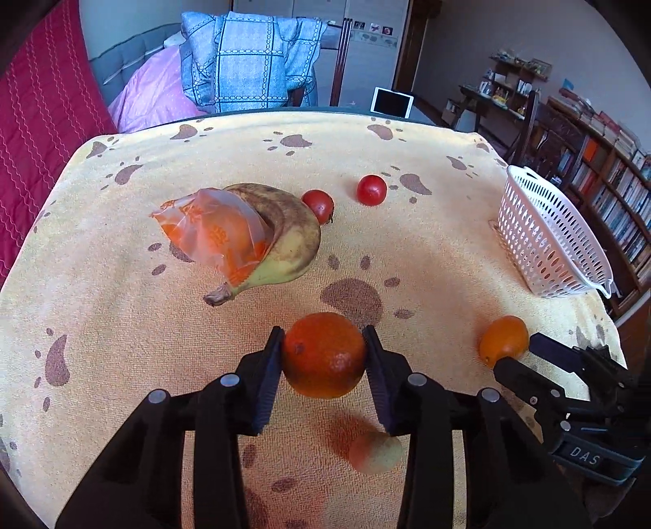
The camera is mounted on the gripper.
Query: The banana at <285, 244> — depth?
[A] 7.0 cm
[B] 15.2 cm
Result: B
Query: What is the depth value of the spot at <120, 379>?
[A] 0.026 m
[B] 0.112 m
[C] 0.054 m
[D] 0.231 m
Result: B
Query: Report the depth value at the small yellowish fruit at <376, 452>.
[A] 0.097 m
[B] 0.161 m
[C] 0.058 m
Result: A
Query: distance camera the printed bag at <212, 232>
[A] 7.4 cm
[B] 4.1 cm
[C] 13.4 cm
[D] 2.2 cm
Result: C
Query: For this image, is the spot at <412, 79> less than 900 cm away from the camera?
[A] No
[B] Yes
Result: B
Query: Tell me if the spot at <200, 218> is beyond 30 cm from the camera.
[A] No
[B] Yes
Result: A
